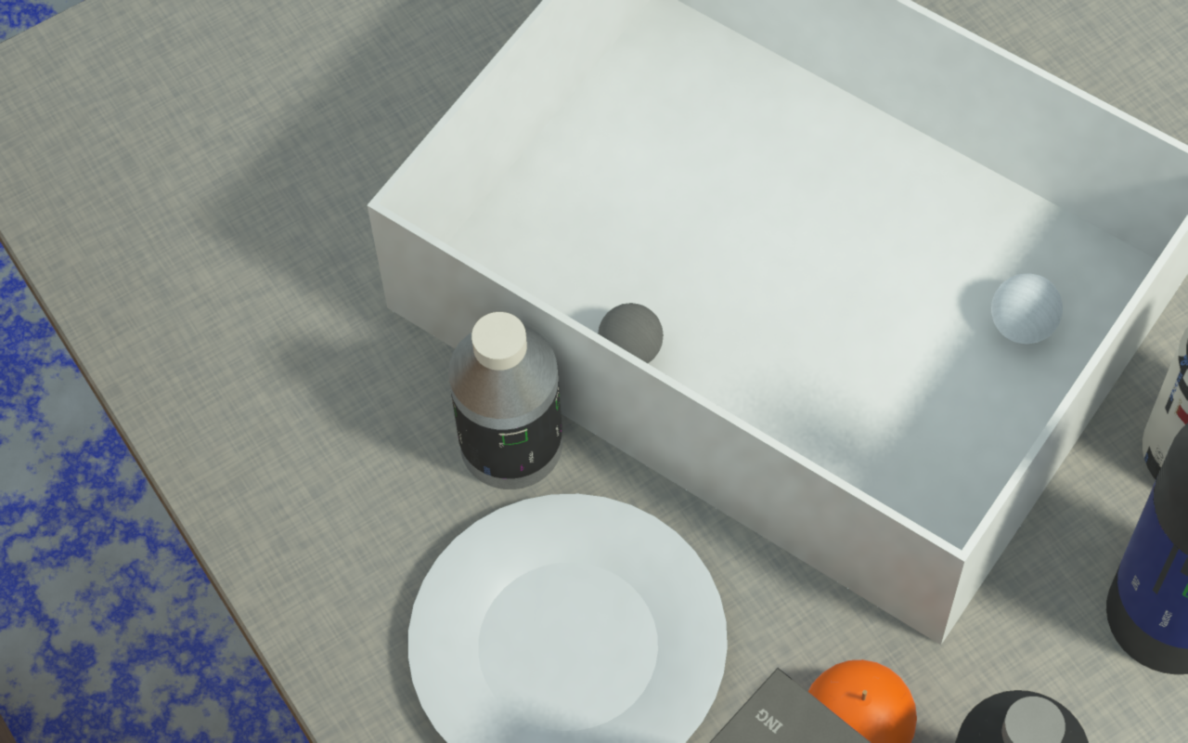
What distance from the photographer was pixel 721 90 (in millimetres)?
1566

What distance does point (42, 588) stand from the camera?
7.377 ft

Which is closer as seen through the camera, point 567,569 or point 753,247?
point 567,569

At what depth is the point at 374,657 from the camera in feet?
4.556

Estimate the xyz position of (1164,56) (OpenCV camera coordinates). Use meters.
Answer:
(0.374, -0.207, 1.575)

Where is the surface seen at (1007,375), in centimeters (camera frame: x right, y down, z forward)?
(25.2, 0.3, 146.3)

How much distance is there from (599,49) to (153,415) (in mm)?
375

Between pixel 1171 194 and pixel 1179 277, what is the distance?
5.7cm

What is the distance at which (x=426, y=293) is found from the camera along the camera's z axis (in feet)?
4.728

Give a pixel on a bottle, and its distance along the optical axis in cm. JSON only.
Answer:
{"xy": [506, 402], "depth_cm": 135.0}

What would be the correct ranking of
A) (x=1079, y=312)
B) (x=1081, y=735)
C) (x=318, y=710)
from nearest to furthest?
(x=1081, y=735)
(x=318, y=710)
(x=1079, y=312)

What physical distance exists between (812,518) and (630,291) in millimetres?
218

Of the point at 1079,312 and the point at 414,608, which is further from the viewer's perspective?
the point at 1079,312

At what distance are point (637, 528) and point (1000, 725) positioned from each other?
27.1 cm

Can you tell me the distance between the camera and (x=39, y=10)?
256.4 centimetres

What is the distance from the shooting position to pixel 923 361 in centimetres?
146.9

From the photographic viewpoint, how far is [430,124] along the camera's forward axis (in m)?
1.562

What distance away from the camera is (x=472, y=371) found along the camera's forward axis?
4.426 ft
